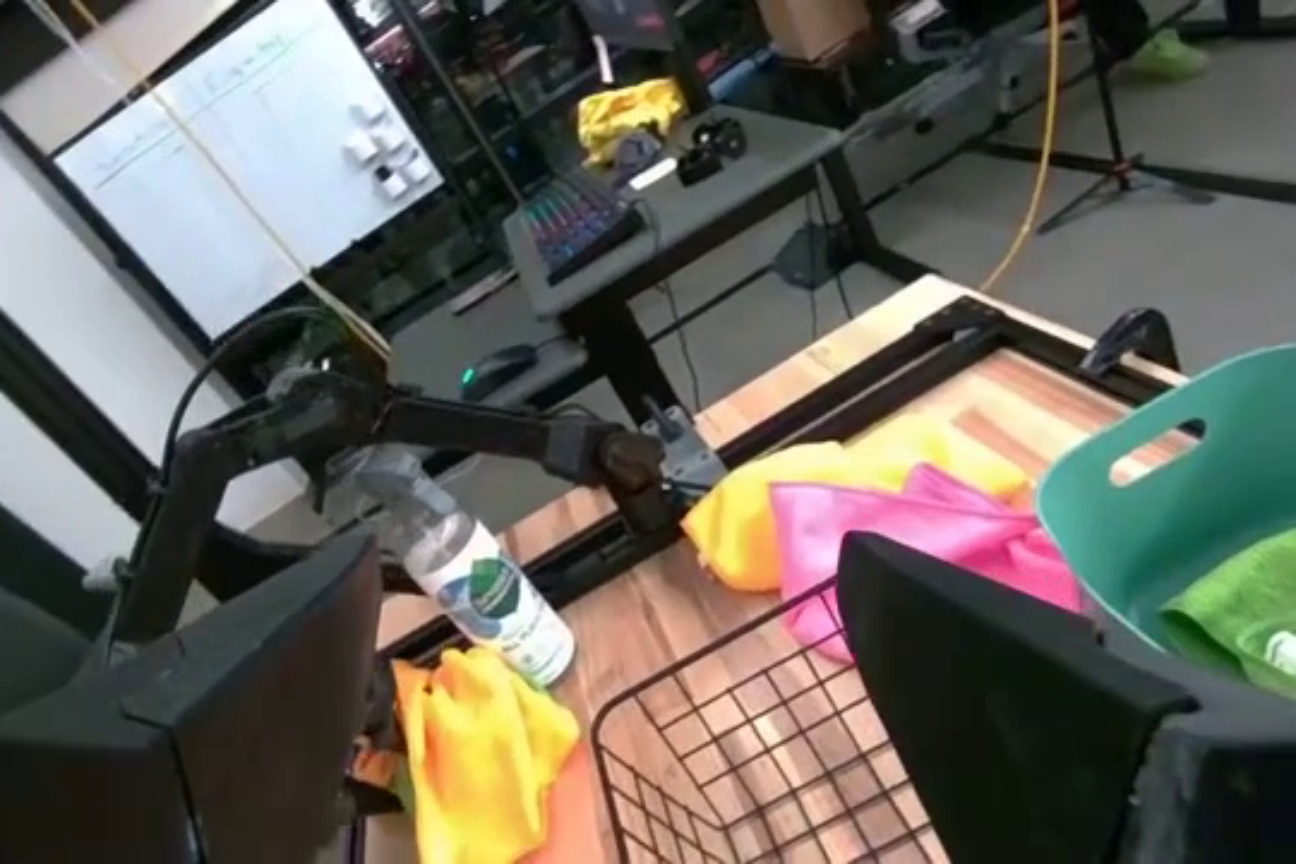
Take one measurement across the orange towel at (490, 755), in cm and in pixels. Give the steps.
Actual span: about 13.2 cm
Edges: (409, 766), (573, 744)
Span in pixels = sqrt((573 - 409)^2 + (766 - 744)^2) = 165 px
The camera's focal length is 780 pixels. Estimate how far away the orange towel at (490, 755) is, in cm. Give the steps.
Distance = focal length * actual span / span in pixels = 780 * 13.2 / 165 = 62.4 cm
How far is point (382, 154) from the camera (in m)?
3.393
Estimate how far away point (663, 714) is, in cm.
62.0
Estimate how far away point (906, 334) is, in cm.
82.2
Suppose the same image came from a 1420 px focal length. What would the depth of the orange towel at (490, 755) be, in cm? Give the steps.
Distance = focal length * actual span / span in pixels = 1420 * 13.2 / 165 = 113.6 cm
